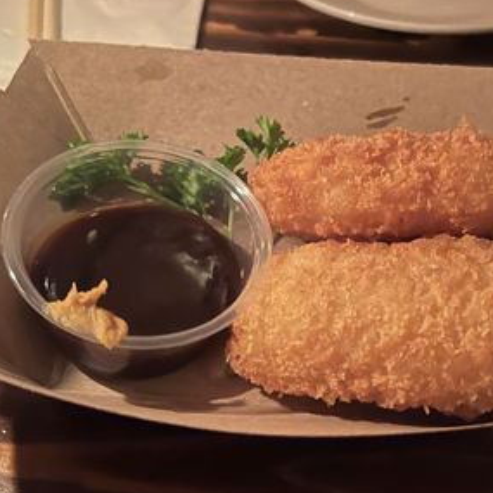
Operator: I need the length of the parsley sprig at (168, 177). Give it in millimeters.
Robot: 74 mm
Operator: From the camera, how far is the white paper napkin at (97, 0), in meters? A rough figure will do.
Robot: 0.51 m
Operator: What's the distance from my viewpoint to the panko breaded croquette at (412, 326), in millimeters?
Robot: 371 mm
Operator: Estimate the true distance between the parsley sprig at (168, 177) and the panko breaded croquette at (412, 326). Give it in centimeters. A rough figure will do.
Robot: 9 cm
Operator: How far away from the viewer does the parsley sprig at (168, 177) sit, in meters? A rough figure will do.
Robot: 0.42 m
